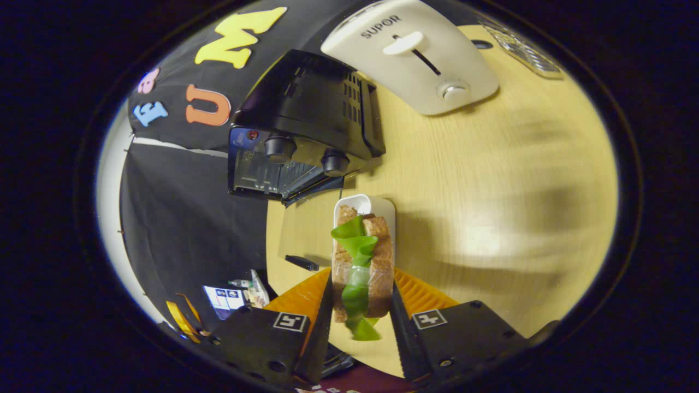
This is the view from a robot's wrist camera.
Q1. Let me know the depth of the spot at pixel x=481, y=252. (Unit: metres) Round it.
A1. 0.12 metres

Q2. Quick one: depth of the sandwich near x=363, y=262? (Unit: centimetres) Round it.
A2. 11 centimetres

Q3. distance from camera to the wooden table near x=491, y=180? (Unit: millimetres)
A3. 125 millimetres

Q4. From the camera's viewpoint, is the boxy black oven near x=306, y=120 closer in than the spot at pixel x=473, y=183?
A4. no

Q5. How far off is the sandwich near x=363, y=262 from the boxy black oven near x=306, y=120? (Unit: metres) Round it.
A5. 0.16 metres

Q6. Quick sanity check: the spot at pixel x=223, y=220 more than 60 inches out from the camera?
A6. no

